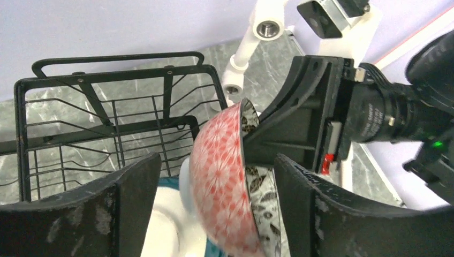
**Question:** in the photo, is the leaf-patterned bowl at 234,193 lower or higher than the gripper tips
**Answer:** Lower.

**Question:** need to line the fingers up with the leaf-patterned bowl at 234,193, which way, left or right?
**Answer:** Right.

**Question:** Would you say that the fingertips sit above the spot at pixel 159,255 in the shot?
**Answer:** Yes.

